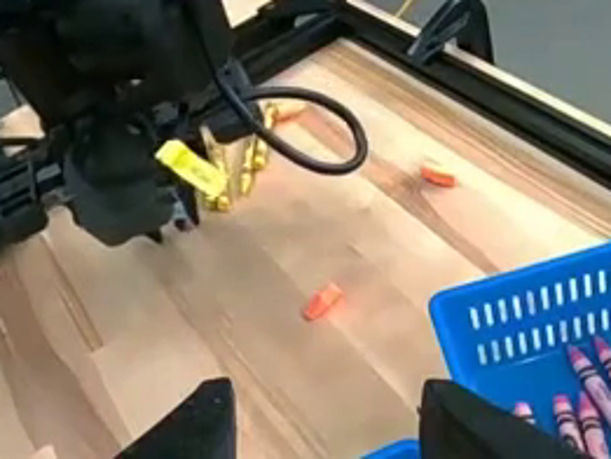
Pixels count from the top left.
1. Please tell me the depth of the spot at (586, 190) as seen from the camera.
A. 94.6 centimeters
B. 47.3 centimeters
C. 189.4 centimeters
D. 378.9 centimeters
B.
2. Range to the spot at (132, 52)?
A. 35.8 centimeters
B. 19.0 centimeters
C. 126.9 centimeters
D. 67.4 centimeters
A.
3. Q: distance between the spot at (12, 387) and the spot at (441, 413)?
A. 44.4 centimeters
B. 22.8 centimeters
A.
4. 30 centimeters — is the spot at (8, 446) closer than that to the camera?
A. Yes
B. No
B.
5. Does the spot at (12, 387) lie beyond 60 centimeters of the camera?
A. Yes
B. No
B.
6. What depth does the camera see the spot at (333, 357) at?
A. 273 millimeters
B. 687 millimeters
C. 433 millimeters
C.
